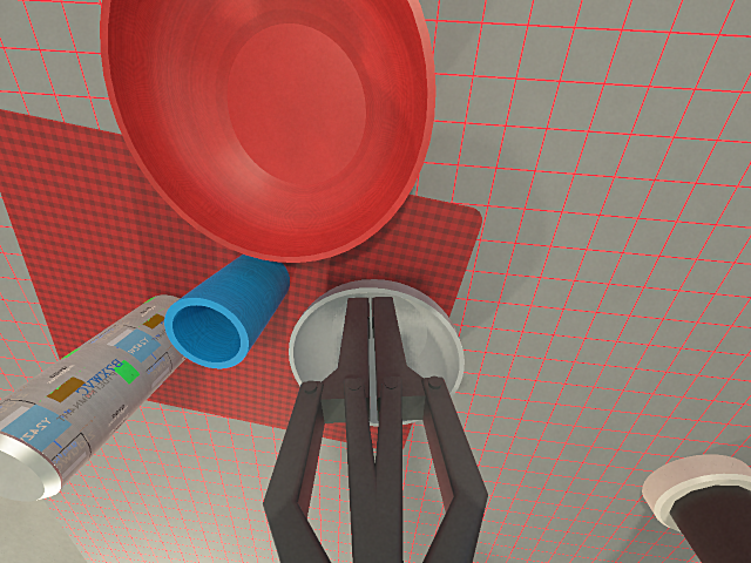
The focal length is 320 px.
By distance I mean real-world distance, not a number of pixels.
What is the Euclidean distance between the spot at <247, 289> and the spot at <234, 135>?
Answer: 9.5 centimetres
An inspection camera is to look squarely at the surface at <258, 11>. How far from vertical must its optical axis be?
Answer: 31 degrees
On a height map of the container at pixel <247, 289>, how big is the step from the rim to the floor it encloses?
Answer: 7.2 centimetres
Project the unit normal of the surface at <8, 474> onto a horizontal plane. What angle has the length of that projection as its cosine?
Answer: 90 degrees
